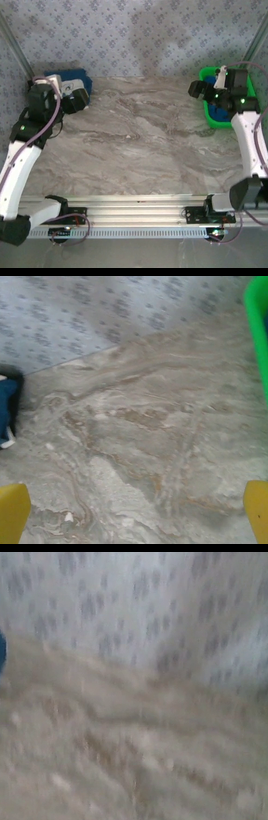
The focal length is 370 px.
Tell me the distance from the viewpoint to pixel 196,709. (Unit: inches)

27.3

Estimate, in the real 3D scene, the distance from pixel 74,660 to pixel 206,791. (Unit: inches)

11.9

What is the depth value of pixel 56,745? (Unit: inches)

19.9

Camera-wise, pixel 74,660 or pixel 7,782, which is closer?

pixel 7,782

